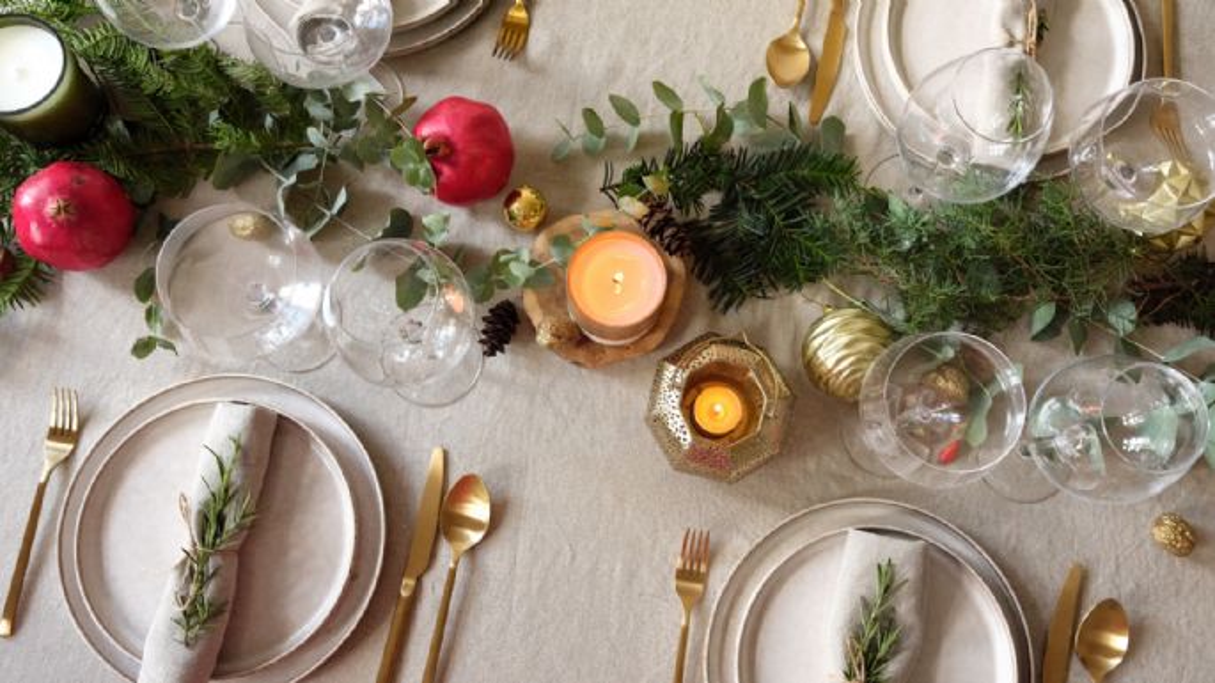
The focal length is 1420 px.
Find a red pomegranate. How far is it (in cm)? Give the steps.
Position in the image: (73, 217)
Endpoints: (13, 204), (133, 227)
Size in the image = √((133 - 13)² + (227 - 204)²) = 122 px
Real size ≈ 9.1 cm
Distance = focal length × real size / size in the image = 1420 × 9.1 / 122 = 105.9 cm
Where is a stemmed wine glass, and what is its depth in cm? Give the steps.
Position in the image: (939, 410)
Endpoints: (845, 444), (1020, 382)
Size in the image = √((1020 - 845)² + (444 - 382)²) = 186 px
Real size ≈ 13.2 cm
Distance = focal length × real size / size in the image = 1420 × 13.2 / 186 = 100.8 cm
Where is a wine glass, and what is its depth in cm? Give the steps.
Position in the image: (1116, 428)
Endpoints: (1026, 433), (1207, 423)
Size in the image = √((1207 - 1026)² + (433 - 423)²) = 181 px
Real size ≈ 12.8 cm
Distance = focal length × real size / size in the image = 1420 × 12.8 / 181 = 100.4 cm
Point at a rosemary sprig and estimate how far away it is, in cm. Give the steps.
Position in the image: (208, 543)
Endpoints: (187, 646), (236, 437)
Size in the image = √((236 - 187)² + (646 - 437)²) = 215 px
Real size ≈ 15.4 cm
Distance = focal length × real size / size in the image = 1420 × 15.4 / 215 = 101.7 cm
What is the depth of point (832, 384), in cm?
104.9
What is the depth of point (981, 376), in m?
1.01
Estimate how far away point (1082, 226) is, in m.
1.04
